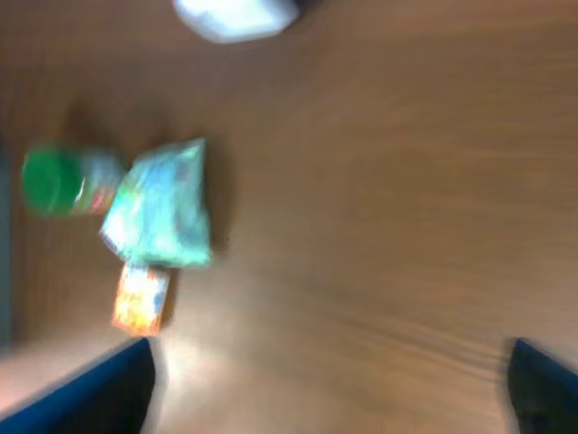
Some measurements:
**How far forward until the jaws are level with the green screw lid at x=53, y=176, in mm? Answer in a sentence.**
The approach-axis offset between the TCP and the green screw lid at x=53, y=176 is 307 mm.

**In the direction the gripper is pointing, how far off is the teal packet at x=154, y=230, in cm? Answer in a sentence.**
Moving straight along its axis, the tool tip reaches the level of the teal packet at x=154, y=230 after 27.6 cm.

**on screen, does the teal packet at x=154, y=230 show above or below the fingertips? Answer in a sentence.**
In the picture, the teal packet at x=154, y=230 is above the fingertips.

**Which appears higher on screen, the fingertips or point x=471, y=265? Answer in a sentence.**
In the frame, point x=471, y=265 appears higher than the fingertips.

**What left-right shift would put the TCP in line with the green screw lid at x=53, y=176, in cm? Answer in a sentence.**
The lateral offset of the green screw lid at x=53, y=176 from the gripper fingertips is 28.5 cm left.

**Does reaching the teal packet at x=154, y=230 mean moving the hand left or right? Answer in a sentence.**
For alignment with the teal packet at x=154, y=230, the direction of travel is left.

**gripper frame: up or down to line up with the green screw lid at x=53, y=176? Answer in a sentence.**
In gripper coordinates, pointing straight at the green screw lid at x=53, y=176 requires the gripper to move down.

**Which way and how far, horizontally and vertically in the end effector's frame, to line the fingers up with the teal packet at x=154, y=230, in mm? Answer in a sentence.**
The alignment correction needed for the teal packet at x=154, y=230 in gripper coordinates is 174 mm left and 105 mm down.

